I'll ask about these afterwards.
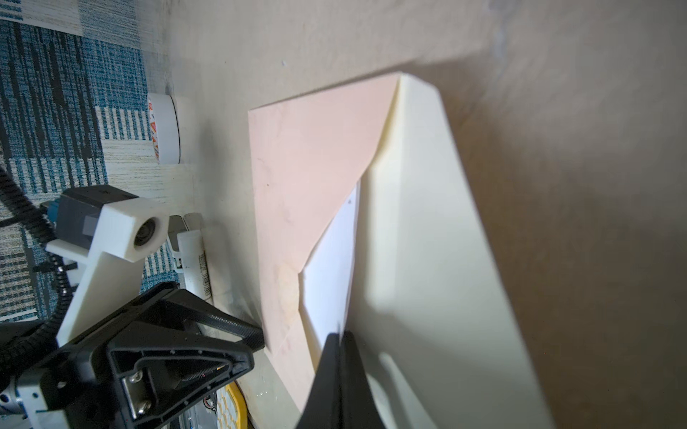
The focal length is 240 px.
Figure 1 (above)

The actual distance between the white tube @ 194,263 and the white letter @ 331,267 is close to 262 mm.
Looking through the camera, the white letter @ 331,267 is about 98 mm away.
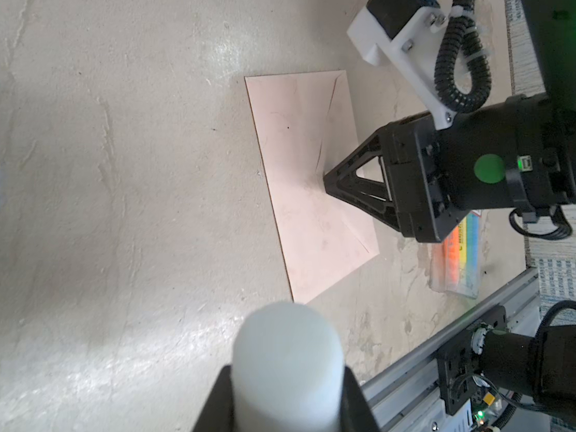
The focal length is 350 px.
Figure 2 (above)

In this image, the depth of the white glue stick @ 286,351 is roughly 72 mm.
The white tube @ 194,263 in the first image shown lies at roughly 292 mm from the camera.
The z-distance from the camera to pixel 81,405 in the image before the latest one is 134 mm.
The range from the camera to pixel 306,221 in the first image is 107 mm.
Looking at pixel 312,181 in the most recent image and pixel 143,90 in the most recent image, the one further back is pixel 312,181 in the most recent image.
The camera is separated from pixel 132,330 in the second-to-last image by 150 mm.
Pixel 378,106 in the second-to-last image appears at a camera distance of 68 mm.
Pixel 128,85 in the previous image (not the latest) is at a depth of 589 mm.
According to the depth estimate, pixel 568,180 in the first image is 43 mm from the camera.
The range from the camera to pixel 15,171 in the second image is 155 mm.
